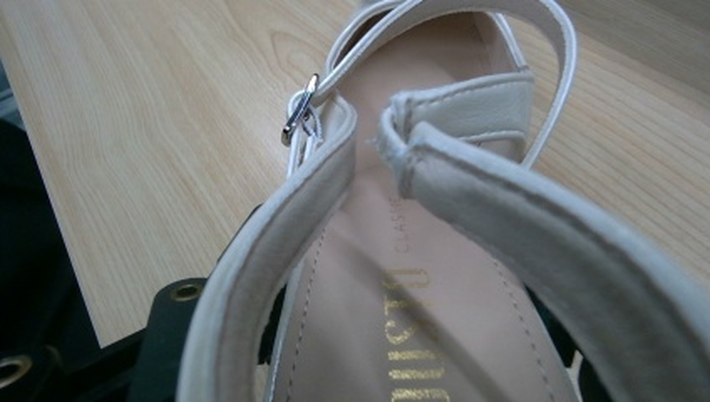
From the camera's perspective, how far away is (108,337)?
0.129 metres

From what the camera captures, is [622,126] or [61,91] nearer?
[622,126]

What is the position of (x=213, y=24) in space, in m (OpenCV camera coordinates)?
(-0.081, -0.101, 0.208)

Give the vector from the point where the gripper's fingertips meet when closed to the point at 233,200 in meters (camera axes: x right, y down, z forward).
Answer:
(-0.059, -0.007, 0.040)

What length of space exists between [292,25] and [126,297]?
15.7cm

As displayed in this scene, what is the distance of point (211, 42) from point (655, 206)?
0.727 feet

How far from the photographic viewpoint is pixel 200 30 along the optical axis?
205 millimetres

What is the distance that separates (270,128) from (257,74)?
3.7 cm

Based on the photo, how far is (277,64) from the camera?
188 millimetres

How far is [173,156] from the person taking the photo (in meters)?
0.165

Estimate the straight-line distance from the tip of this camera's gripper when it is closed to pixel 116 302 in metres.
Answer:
0.105

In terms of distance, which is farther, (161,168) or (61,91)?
(61,91)

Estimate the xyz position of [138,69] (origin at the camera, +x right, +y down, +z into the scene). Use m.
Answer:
(-0.116, -0.071, 0.194)

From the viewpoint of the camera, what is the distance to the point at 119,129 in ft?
0.574

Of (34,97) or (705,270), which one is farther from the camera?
(34,97)

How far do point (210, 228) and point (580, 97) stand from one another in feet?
0.561

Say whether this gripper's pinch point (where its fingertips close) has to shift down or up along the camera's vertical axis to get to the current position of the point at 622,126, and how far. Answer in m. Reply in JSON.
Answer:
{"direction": "up", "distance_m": 0.038}

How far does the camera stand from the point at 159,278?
0.138 meters

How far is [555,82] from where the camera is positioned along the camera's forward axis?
16.9cm

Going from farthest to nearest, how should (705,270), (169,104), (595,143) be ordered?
(169,104) > (595,143) > (705,270)

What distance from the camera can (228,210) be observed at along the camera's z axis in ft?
0.492

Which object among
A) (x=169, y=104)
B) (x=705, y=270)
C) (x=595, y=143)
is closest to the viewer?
(x=705, y=270)

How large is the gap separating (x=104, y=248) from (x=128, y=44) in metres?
0.126

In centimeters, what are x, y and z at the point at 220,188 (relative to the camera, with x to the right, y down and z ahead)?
(-5.7, -0.5, 15.5)

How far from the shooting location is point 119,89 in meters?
0.188

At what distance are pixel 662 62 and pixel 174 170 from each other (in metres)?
0.229

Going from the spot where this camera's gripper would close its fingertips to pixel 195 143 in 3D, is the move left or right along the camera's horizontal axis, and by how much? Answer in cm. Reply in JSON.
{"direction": "left", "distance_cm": 8.2}
